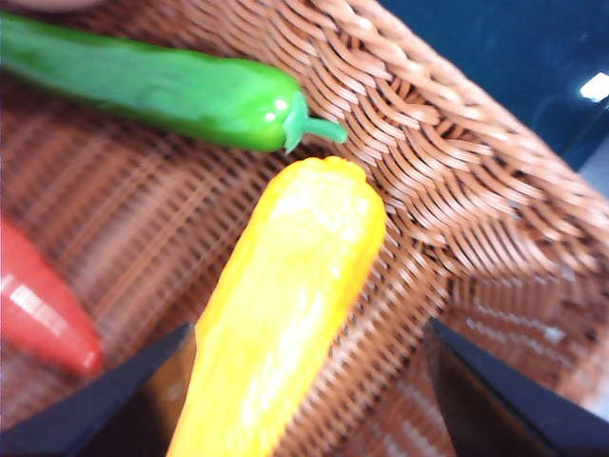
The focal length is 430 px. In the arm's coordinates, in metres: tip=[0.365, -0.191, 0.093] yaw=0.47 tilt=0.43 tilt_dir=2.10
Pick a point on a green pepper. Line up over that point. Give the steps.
Green pepper: pixel (242, 104)
Spot straight below the gripper: (316, 326)
Error right in the picture ≈ -0.025 m
Error up in the picture ≈ 0.075 m
Picture right, in the arm's axes = (cos(yaw), sin(yaw)) = (cos(0.47), sin(0.47)) = (0.892, 0.453)
Picture up, in the arm's axes = (-sin(yaw), cos(yaw)) = (-0.453, 0.892)
Move = error right × picture right + error up × picture up = -0.025 × (0.892, 0.453) + 0.075 × (-0.453, 0.892) = (-0.056, 0.056) m
New position = tip + move = (0.365, -0.191) + (-0.056, 0.056) = (0.309, -0.135) m
Length of the move = √((-0.056)² + 0.056²) = 0.079 m
Already lined up (within 0.02 m)? 0.079 ≥ 0.02, so no
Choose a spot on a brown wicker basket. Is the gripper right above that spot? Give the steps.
Brown wicker basket: pixel (136, 209)
Spot straight below the gripper: (316, 326)
Error right in the picture ≈ -0.076 m
Error up in the picture ≈ 0.043 m
Picture right, in the arm's axes = (cos(yaw), sin(yaw)) = (cos(0.47), sin(0.47)) = (0.892, 0.453)
Picture up, in the arm's axes = (-sin(yaw), cos(yaw)) = (-0.453, 0.892)
Move = error right × picture right + error up × picture up = -0.076 × (0.892, 0.453) + 0.043 × (-0.453, 0.892) = (-0.087, 0.004) m
New position = tip + move = (0.365, -0.191) + (-0.087, 0.004) = (0.278, -0.187) m
Length of the move = √((-0.087)² + 0.004²) = 0.087 m
Lined up (within 0.02 m)? 0.087 ≥ 0.02, so no
